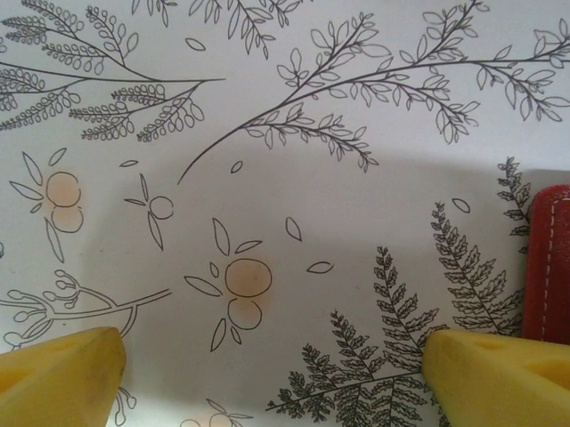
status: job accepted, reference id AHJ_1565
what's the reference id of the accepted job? it's AHJ_1565
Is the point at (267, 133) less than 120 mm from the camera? Yes
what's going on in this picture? two yellow gripper fingers are over a white surface printed with leafy branches, ferns and pale orange fruit, with part of a red stitched item at the right edge.
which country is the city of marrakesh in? morocco
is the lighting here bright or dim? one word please dim
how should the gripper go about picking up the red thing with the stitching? move over to the right so it's fully in view, then grip it gently by its edges.
